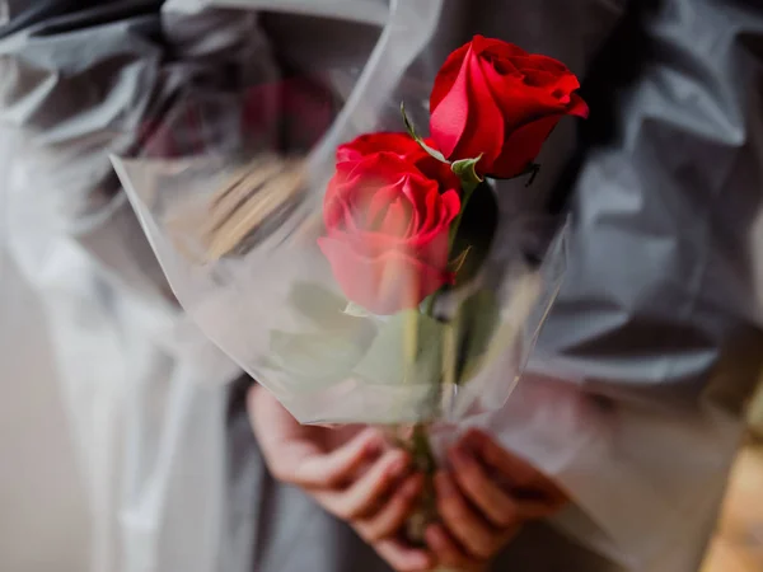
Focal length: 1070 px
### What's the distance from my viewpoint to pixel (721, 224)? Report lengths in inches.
23.4 in

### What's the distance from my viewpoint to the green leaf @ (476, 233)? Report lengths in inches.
18.5 in

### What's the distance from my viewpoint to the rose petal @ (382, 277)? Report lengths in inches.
17.1 in

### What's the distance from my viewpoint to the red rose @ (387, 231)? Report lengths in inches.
16.8 in

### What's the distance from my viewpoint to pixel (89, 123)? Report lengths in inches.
25.1 in

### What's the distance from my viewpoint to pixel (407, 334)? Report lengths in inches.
18.2 in

